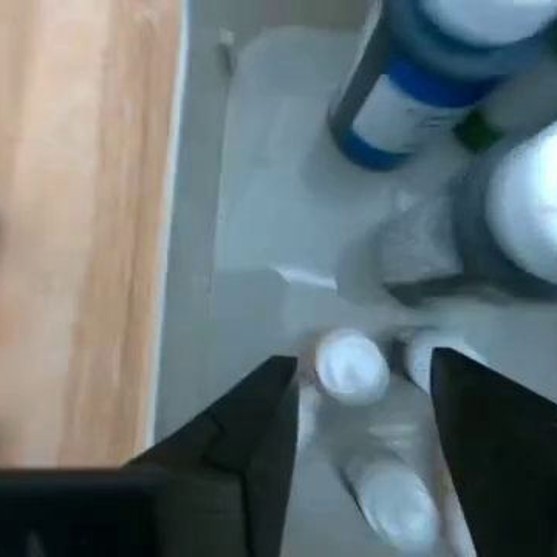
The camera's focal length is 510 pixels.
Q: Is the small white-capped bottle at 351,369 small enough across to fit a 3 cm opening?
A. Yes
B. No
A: A.
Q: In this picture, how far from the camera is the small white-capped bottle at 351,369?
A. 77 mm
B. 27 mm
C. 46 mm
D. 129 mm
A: D.
